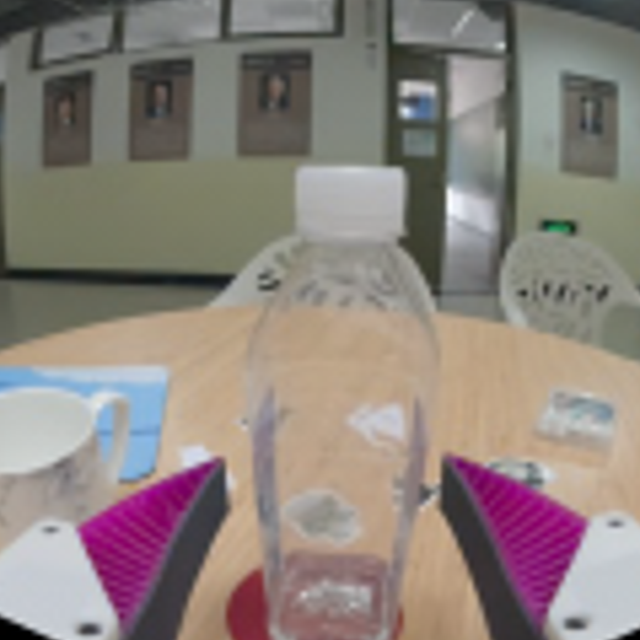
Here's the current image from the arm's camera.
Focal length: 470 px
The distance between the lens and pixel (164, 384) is 0.47 meters.
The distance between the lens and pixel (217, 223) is 3.94 meters.
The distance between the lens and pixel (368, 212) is 0.15 meters.
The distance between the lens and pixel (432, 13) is 3.24 meters.
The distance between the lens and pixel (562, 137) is 3.34 meters.
